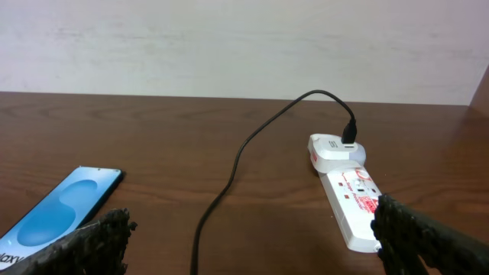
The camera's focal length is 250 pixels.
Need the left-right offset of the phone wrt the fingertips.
Left by 21.2 cm
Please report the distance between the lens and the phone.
29.9 cm
